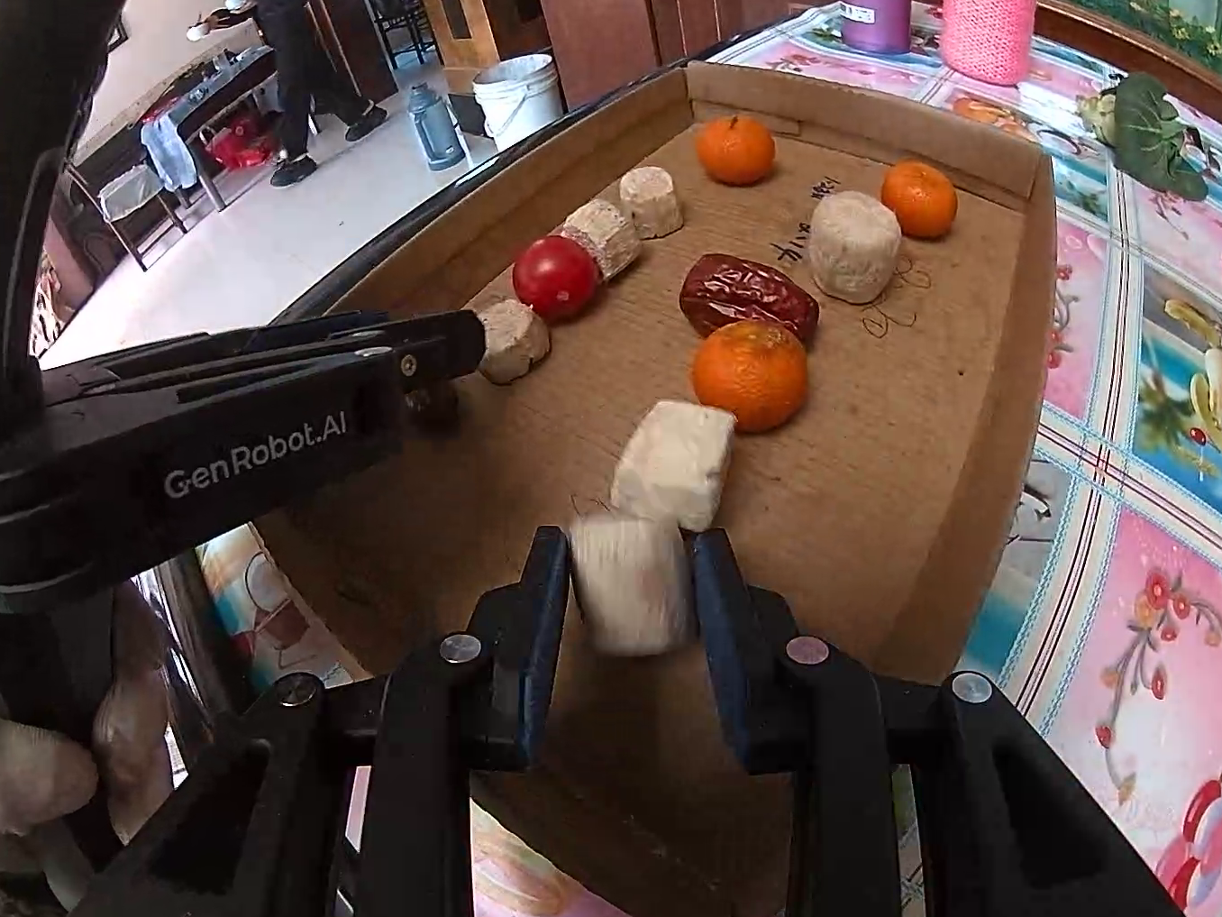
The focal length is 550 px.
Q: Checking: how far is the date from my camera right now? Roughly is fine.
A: 17 cm.
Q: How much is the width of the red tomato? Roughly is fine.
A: 3 cm.
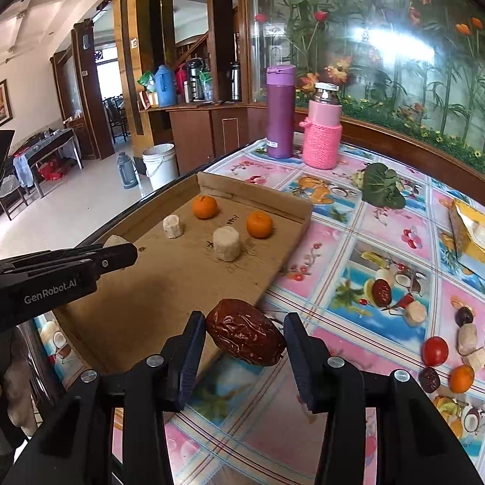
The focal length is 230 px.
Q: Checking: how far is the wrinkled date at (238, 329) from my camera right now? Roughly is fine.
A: 11 cm.
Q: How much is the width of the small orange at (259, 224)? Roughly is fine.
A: 3 cm.
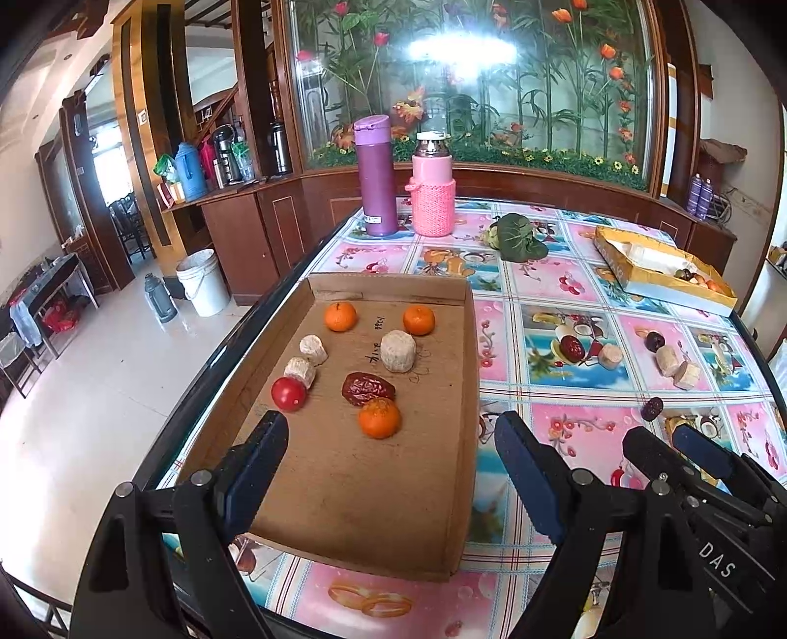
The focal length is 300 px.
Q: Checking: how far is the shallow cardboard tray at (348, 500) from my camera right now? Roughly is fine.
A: 19 cm.
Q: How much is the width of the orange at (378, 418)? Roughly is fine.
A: 3 cm.
